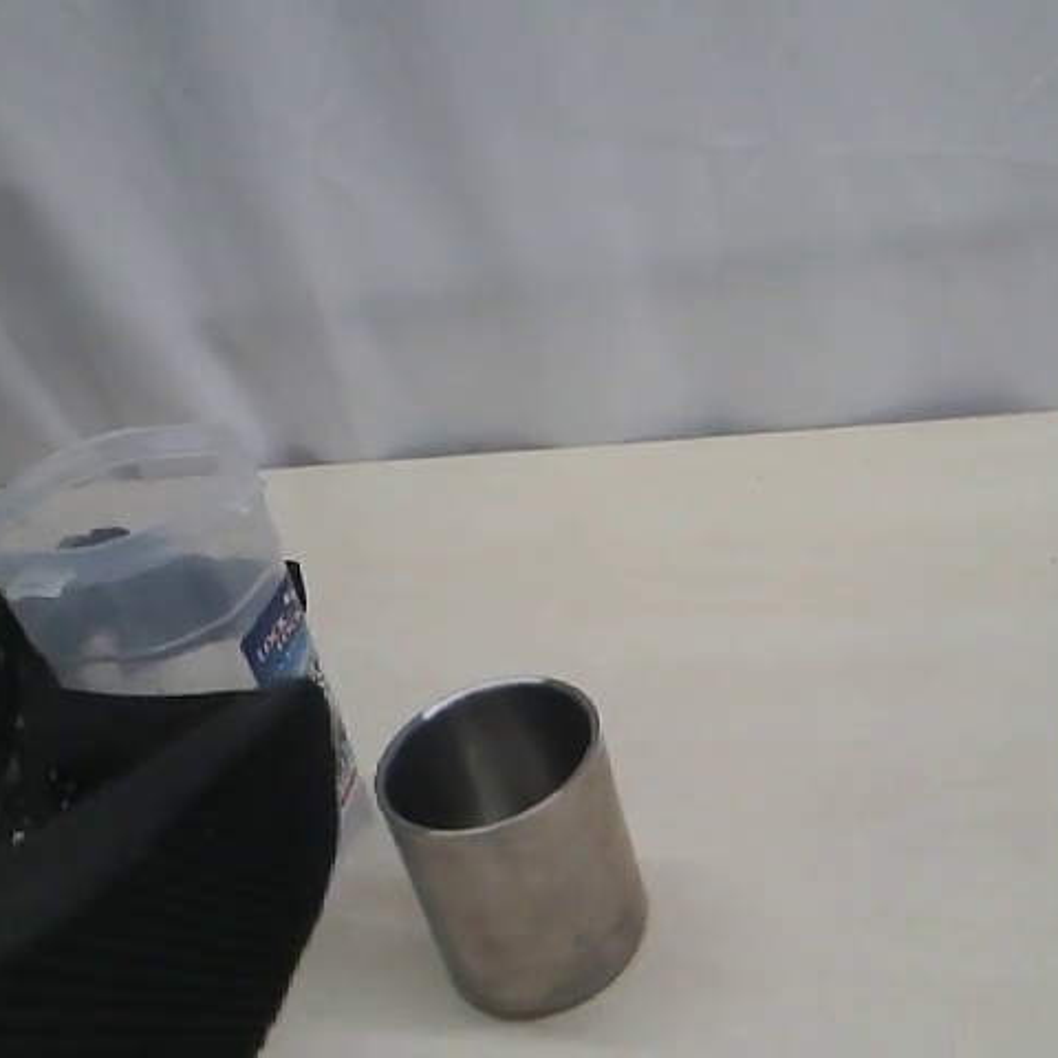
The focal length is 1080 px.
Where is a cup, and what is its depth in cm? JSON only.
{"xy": [494, 783], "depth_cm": 37.3}
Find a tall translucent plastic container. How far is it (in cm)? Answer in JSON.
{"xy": [133, 549], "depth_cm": 32.6}
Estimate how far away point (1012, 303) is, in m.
0.628
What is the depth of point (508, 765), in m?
0.373
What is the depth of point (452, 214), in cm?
66.7
